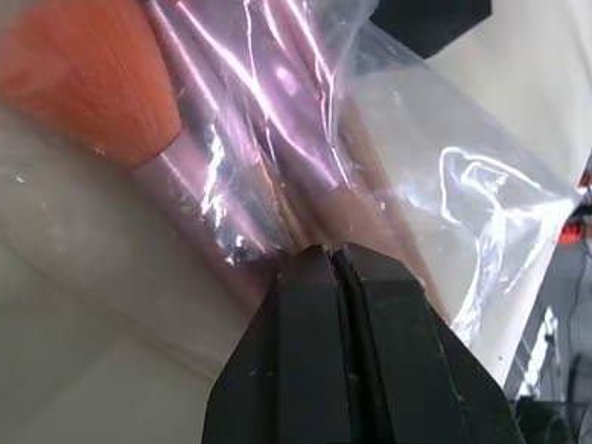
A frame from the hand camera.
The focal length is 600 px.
The depth of the spot at pixel (186, 248) exceeds that of the spot at pixel (413, 353) by 2.8 cm.
The difference in camera distance, the spot at pixel (416, 256) minus the spot at pixel (95, 330), is 3.5 cm.
Seen from the camera, the spot at pixel (41, 368) lies at a depth of 8.3 cm.
The real-world distance between the spot at pixel (239, 161) and the spot at pixel (233, 96) is approximately 1.0 cm.
The Euclidean distance from the spot at pixel (95, 330) to the spot at pixel (416, 256) measures 6.6 cm.
